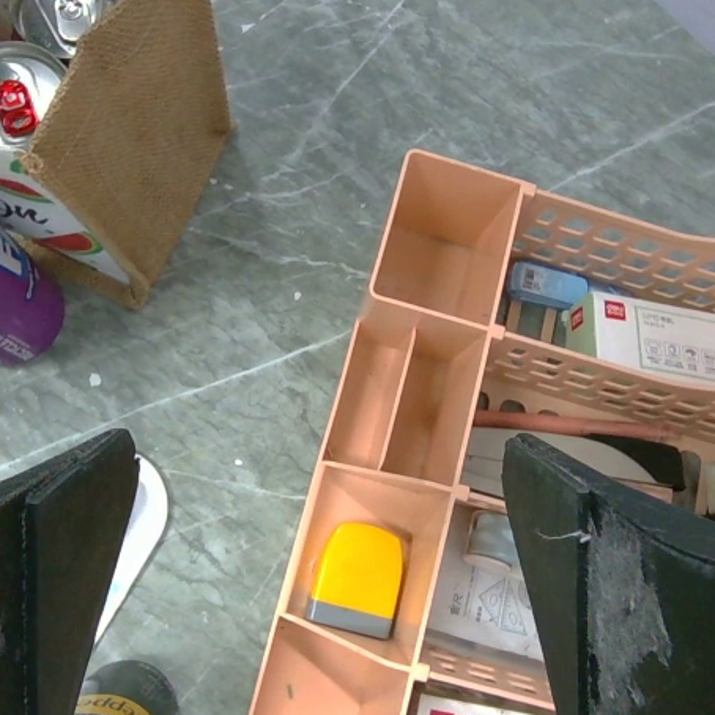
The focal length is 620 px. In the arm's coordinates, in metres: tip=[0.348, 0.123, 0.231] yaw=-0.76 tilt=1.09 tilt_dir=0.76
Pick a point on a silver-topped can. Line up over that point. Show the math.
Silver-topped can: pixel (3, 88)
Where the gripper would land: (303, 475)
Gap right in the image ≈ -0.129 m
Gap up in the image ≈ 0.150 m
Image right, in the arm's axes = (cos(yaw), sin(yaw)) = (cos(-0.76), sin(-0.76)) = (0.725, -0.689)
Image up, in the arm's axes = (-sin(yaw), cos(yaw)) = (0.689, 0.725)
Move = gap right × image right + gap up × image up = -0.129 × (0.725, -0.689) + 0.150 × (0.689, 0.725) = (0.010, 0.198) m
Goal = tip + move = (0.348, 0.123) + (0.010, 0.198) = (0.358, 0.321) m
Length of the move = √(0.010² + 0.198²) = 0.198 m
Lined up before moving (within 0.02 m)? 0.198 ≥ 0.02, so no
